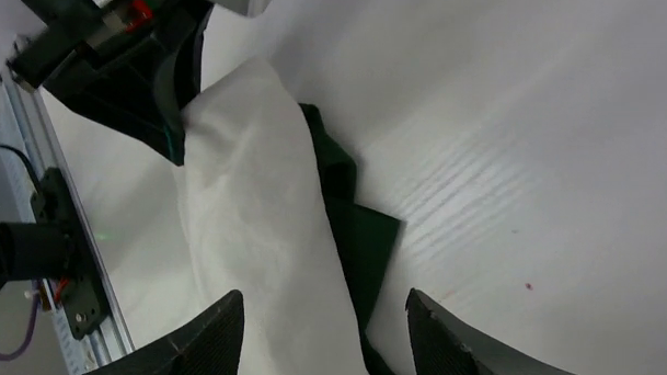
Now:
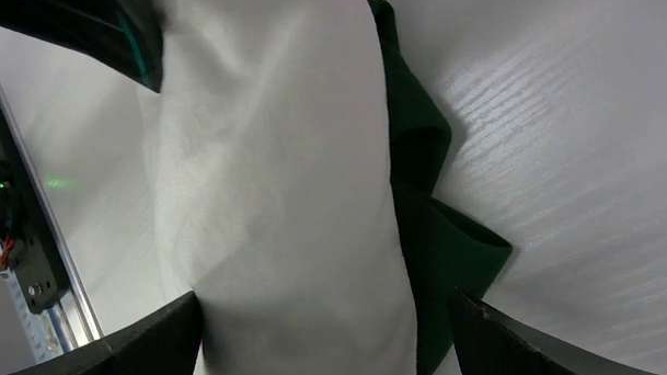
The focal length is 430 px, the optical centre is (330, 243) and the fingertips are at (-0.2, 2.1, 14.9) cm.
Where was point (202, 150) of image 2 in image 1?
[214, 181]
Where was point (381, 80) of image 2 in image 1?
[309, 140]
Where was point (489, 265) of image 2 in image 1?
[388, 231]
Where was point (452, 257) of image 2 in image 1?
[364, 230]
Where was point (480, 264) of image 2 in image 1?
[383, 231]
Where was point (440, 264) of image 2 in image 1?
[358, 236]
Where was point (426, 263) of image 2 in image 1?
[350, 237]
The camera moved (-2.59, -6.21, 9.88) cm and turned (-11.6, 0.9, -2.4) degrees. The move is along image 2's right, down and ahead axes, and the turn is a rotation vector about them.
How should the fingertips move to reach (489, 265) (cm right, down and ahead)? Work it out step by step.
Same point in image 1: (388, 231)
Lens distortion: small
With the camera's turn undone = (388, 231) rotated by (11.6, -0.9, 2.4) degrees = (385, 145)
Parallax in y = 145 − 265 = -120 px
Pixels from centre = 145 − 243 = -98 px
Depth = (focal length × move down − pixels from centre × move ahead) ÷ parallax = (430 × (-6.21) − (-98) × 9.88) ÷ (-120) = (-2670.3 − (-968.24)) ÷ (-120) = -1702.06 ÷ (-120) = 14.2 cm
Right of the camera = (x − centre x) × depth ÷ focal length = (489 − 330) × 14.2 ÷ 430 = 5.3 cm
Down from the camera = (y − centre y) × depth ÷ focal length = (265 − 243) × 14.2 ÷ 430 = 0.7 cm
Offset = (right, down, depth) − fingertips = (5.3, 0.7, 14.2) − (-0.2, 2.1, 14.9) = (5.5, -1.4, -0.7) cm
Would closing now pinch that exact spot? no
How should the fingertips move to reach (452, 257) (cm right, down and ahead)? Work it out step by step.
Same point in image 1: (364, 230)
Lens distortion: small
With the camera's turn undone = (364, 230) rotated by (11.6, -0.9, 2.4) degrees = (360, 143)
Parallax in y = 143 − 257 = -114 px
Pixels from centre = 143 − 243 = -100 px
Depth = (focal length × move down − pixels from centre × move ahead) ÷ parallax = (430 × (-6.21) − (-100) × 9.88) ÷ (-114) = (-2670.3 − (-988)) ÷ (-114) = -1682.3 ÷ (-114) = 14.8 cm
Right of the camera = (x − centre x) × depth ÷ focal length = (452 − 330) × 14.8 ÷ 430 = 4.2 cm
Down from the camera = (y − centre y) × depth ÷ focal length = (257 − 243) × 14.8 ÷ 430 = 0.5 cm
Offset = (right, down, depth) − fingertips = (4.2, 0.5, 14.8) − (-0.2, 2.1, 14.9) = (4.4, -1.6, -0.1) cm
Would closing now pinch that exact spot? maybe
